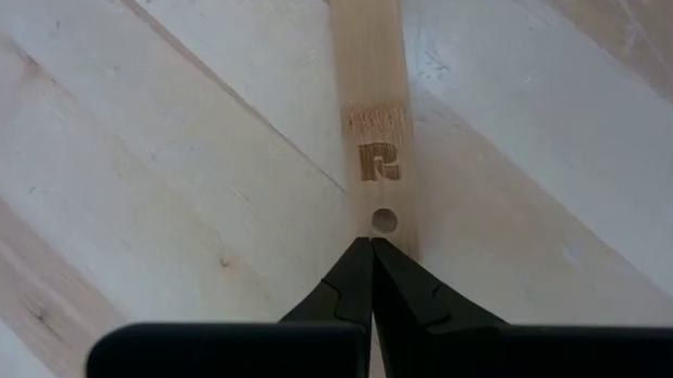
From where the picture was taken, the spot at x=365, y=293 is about 2.7 inches away.
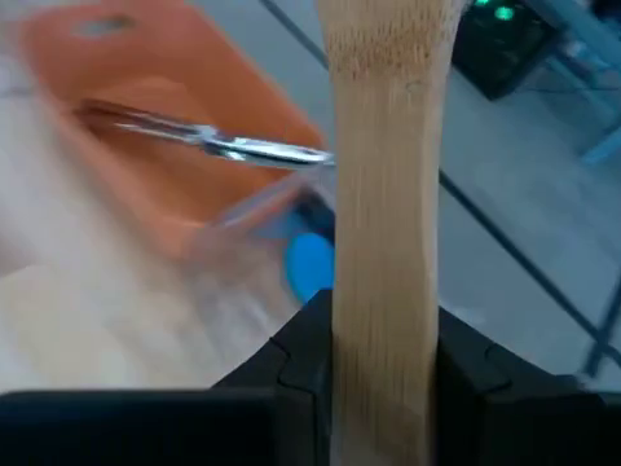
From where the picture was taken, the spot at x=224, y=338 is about 12.0 inches away.
